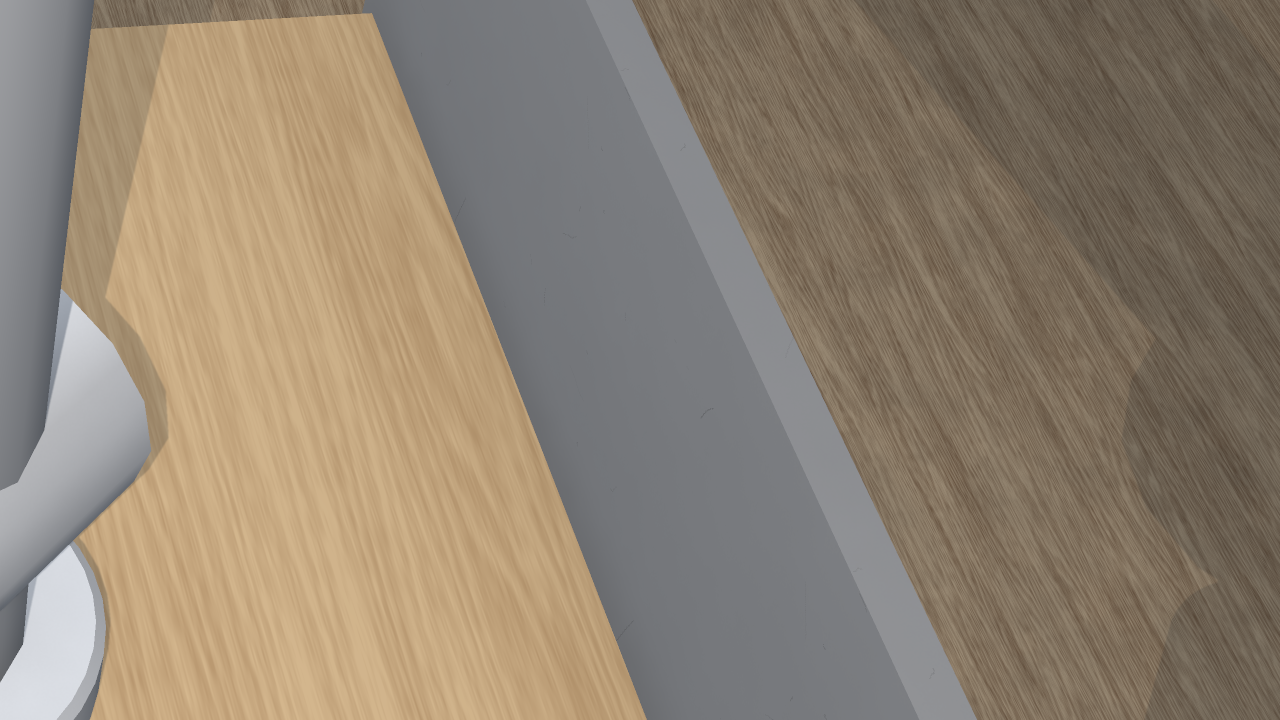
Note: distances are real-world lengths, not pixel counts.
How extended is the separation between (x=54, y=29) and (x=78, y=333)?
7.92 inches

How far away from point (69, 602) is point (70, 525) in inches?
4.11

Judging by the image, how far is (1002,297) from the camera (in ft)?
6.757

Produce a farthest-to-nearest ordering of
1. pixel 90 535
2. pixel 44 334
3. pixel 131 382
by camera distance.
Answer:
1. pixel 90 535
2. pixel 131 382
3. pixel 44 334

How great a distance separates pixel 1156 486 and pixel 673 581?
1167 millimetres

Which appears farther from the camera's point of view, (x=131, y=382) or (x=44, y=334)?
(x=131, y=382)

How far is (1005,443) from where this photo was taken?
6.386ft

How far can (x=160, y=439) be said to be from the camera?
0.947 m

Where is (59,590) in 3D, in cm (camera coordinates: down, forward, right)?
(8.8, 85.0, -22.2)

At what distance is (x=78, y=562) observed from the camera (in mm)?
860

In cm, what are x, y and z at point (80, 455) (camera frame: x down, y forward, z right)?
(3.2, 74.3, -18.7)

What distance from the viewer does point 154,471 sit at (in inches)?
36.87

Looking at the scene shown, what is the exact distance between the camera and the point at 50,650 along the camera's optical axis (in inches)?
32.81

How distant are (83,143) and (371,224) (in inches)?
5.47

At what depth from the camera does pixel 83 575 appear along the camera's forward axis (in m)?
0.857

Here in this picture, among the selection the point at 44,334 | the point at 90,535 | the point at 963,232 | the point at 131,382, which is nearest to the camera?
the point at 44,334

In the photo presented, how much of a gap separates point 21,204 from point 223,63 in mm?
498

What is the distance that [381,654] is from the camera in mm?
910

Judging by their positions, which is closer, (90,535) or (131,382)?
(131,382)

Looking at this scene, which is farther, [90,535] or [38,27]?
[90,535]

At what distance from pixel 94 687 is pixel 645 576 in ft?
0.730

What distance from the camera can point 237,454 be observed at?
3.126 feet

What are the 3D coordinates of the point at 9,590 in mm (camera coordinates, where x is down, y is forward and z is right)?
(77, 739, -210)
